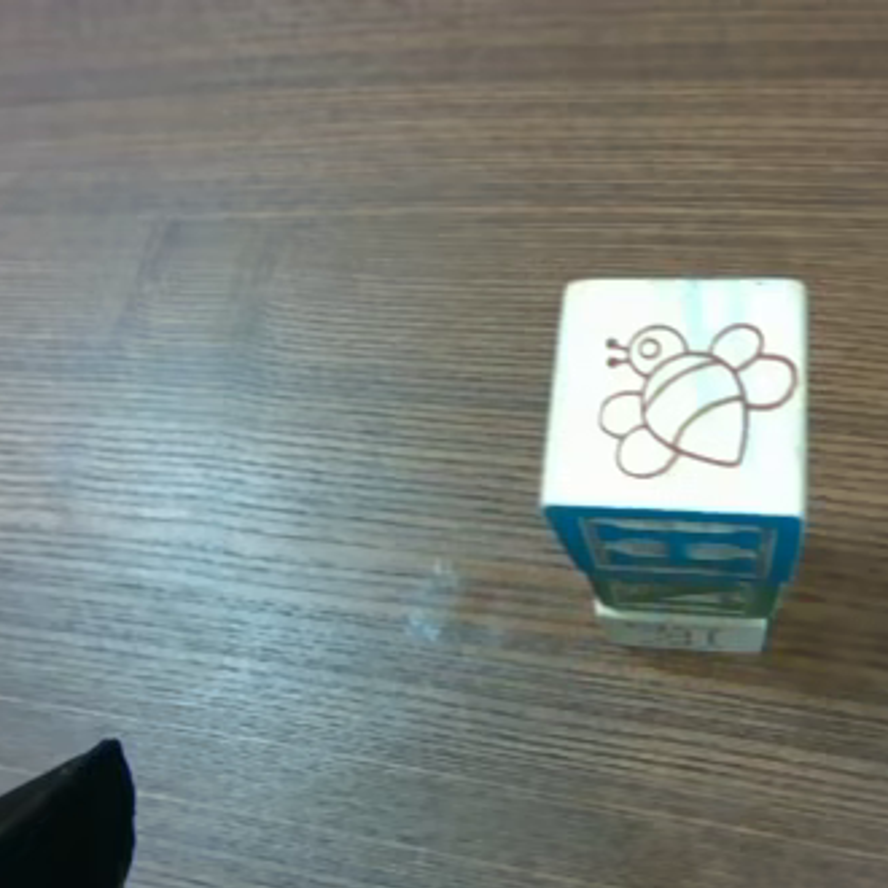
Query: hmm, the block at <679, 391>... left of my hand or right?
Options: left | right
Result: right
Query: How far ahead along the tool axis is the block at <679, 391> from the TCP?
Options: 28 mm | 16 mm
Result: 28 mm
